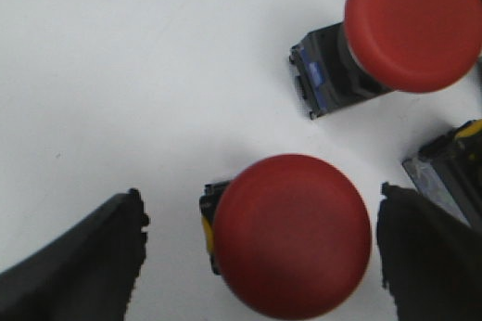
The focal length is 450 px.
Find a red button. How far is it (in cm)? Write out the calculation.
Pixel: (291, 226)
Opposite edges: (291, 155), (291, 319)
Span in the image = 319 - 155 = 164 px
True span ≈ 3.7 cm
Depth = focal length · true span / span in the image = 450 · 3.7 / 164 = 10.2 cm
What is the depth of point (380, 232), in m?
0.121
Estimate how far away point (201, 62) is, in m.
0.186
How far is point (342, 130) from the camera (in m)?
0.190
